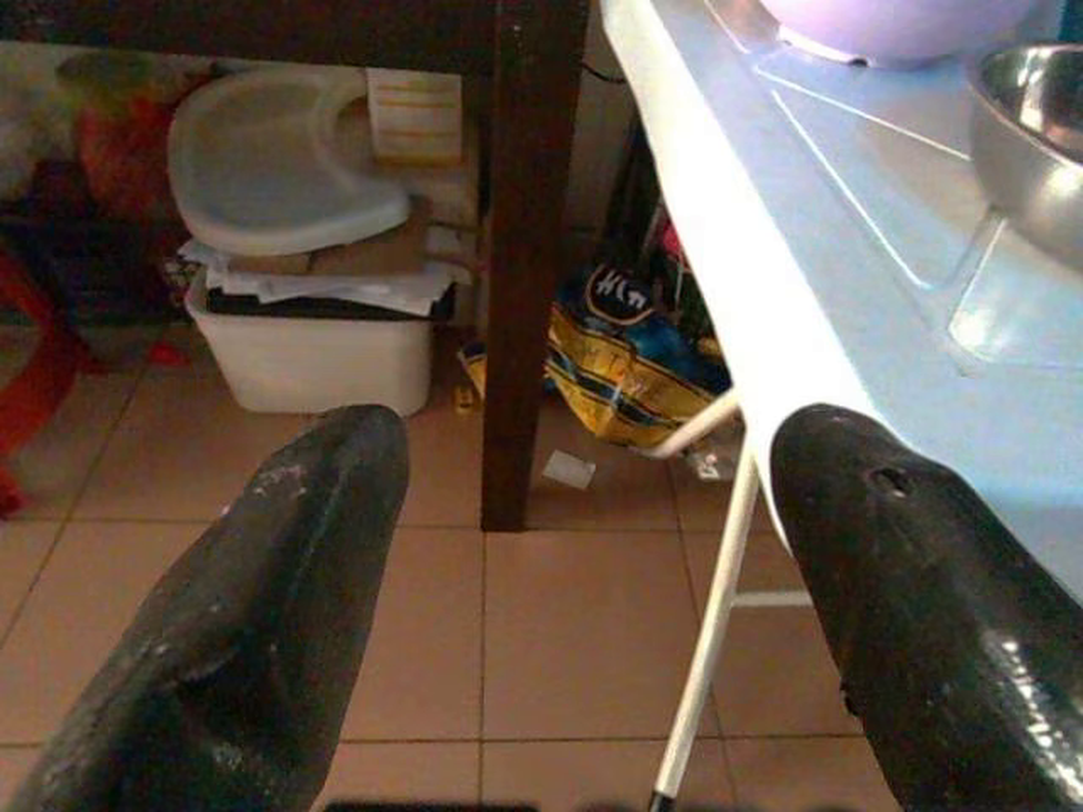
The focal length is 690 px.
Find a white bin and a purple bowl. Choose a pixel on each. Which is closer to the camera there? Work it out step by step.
White bin: pixel (283, 364), depth: about 94.6 cm
Purple bowl: pixel (882, 32), depth: about 28.6 cm
Depths: 28.6 < 94.6
Closer: purple bowl
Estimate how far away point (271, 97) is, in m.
1.047
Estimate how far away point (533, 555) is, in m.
0.917
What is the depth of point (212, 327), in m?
0.890
